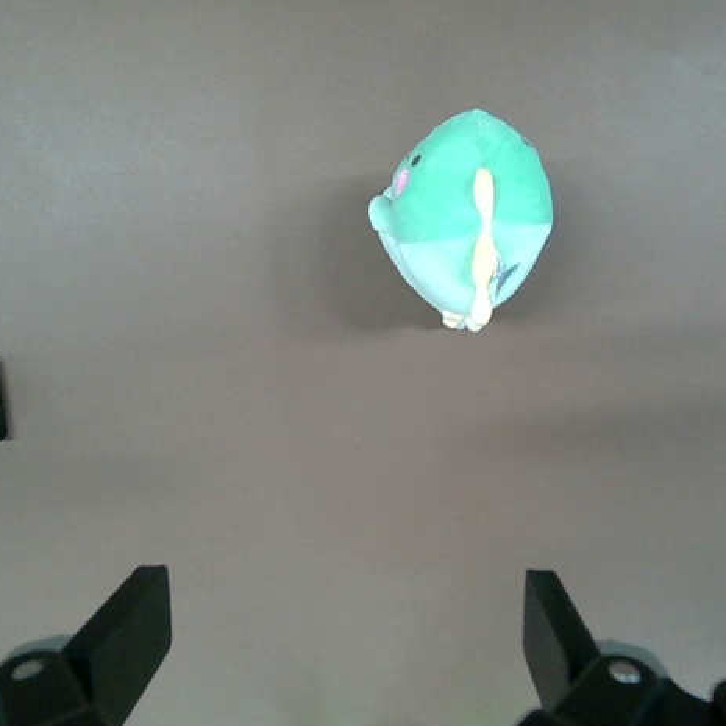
Camera frame question: should the TCP go up or down to point at the plush located at 462,217?
(A) up (B) down
-> A
Sideways move to line up with the plush located at 462,217, please.
(A) 5.4 centimetres right (B) 5.4 centimetres left
-> A
Work out how far the plush located at 462,217 is from the camera's viewpoint.
(A) 20.9 centimetres (B) 60.4 centimetres (C) 35.5 centimetres
-> C
